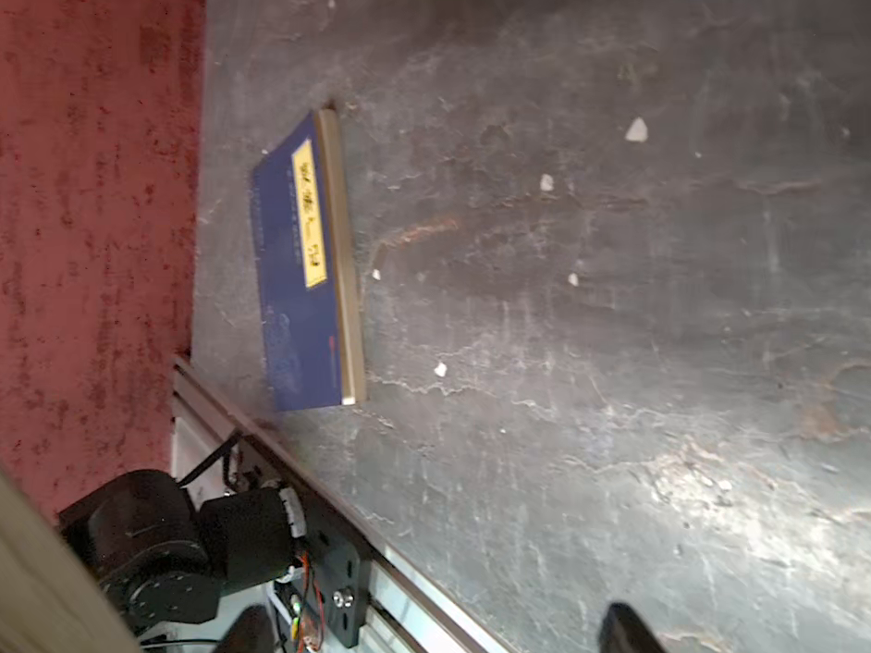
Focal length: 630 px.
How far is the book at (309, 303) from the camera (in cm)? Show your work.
True size ≈ 18.3 cm
Edges: (294, 128), (319, 406)
Apparent size = √((319 − 294)² + (406 − 128)²) = 279 px
Distance from the camera = focal length × true size / apparent size = 630 × 18.3 / 279 = 41.3 cm
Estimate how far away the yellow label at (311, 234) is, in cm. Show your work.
True size ≈ 9.4 cm
Edges: (299, 145), (318, 285)
Apparent size = √((318 − 299)² + (285 − 145)²) = 141 px
Distance from the camera = focal length × true size / apparent size = 630 × 9.4 / 141 = 42.0 cm
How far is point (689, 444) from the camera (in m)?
0.234
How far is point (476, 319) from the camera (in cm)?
32.1
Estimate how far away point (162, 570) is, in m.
0.364
